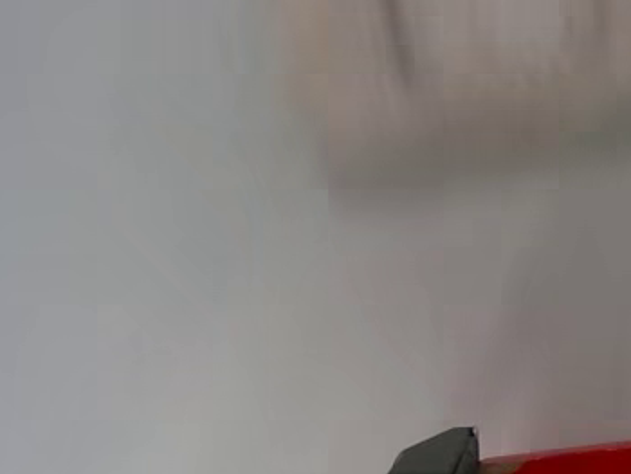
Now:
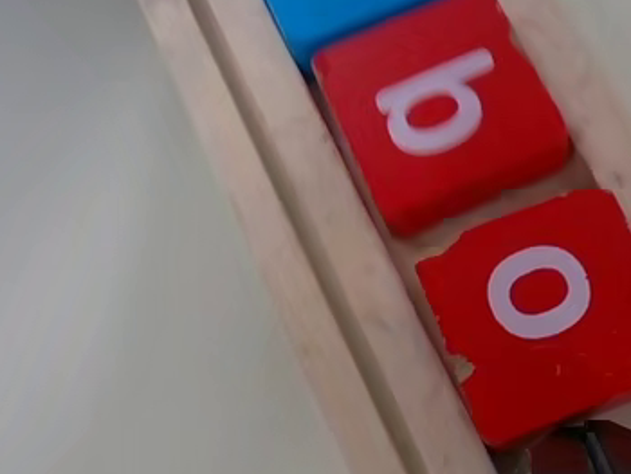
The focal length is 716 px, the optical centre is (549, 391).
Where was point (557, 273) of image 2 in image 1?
moved
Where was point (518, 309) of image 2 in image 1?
moved
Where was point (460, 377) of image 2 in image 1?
moved
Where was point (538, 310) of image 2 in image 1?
moved
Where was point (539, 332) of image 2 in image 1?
moved
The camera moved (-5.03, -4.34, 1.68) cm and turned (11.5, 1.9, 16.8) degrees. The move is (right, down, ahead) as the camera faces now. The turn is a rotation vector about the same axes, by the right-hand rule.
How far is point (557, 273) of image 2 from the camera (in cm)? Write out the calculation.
Match in image 1: it moved, so can't triangulate
Depth ≈ 10.4 cm
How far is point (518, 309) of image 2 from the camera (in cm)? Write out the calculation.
Match in image 1: it moved, so can't triangulate
Depth ≈ 10.2 cm
